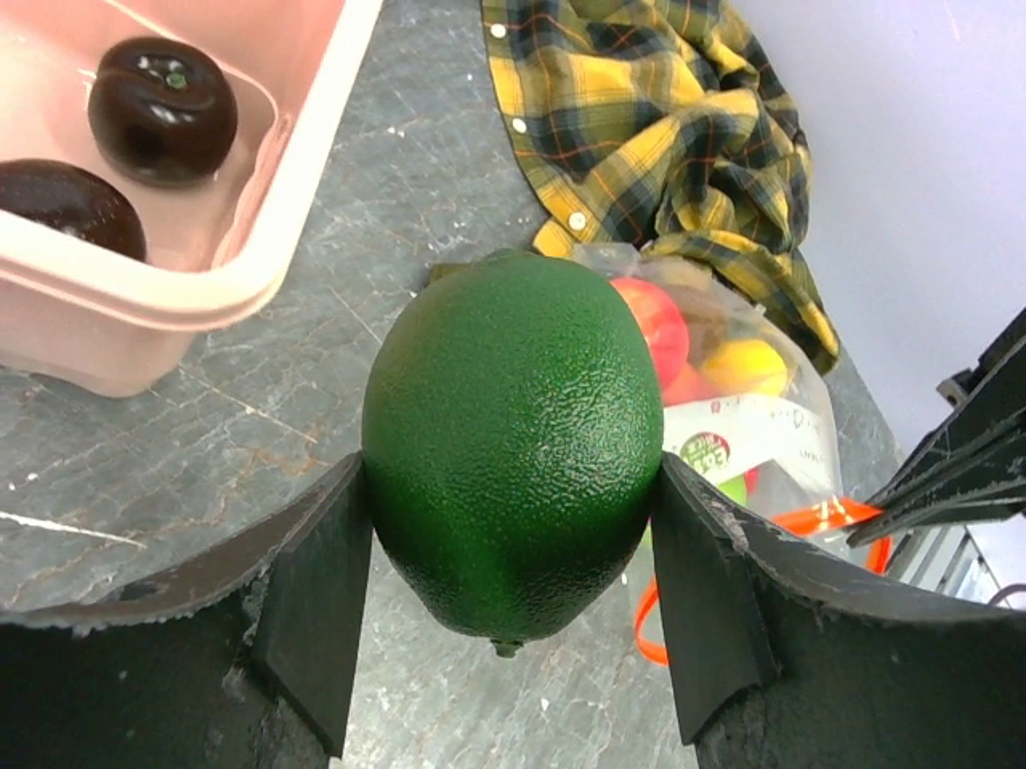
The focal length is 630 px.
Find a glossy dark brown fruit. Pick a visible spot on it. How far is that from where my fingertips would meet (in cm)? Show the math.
Where the fingertips would meet: at (512, 464), depth ≈ 14.9 cm
Glossy dark brown fruit: at (162, 96), depth ≈ 28.0 cm
Ahead = object depth − fingertip depth = 28.0 − 14.9 = 13.1 cm
Right of the fingertips ≈ -16.1 cm
Down from the fingertips ≈ -14.9 cm
Distance = √(ahead² + right² + down²) = √(13.1² + (-16.1)² + (-14.9)²) = 25.6 cm
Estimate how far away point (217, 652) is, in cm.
6.7
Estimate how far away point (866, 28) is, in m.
0.65
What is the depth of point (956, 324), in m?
0.66
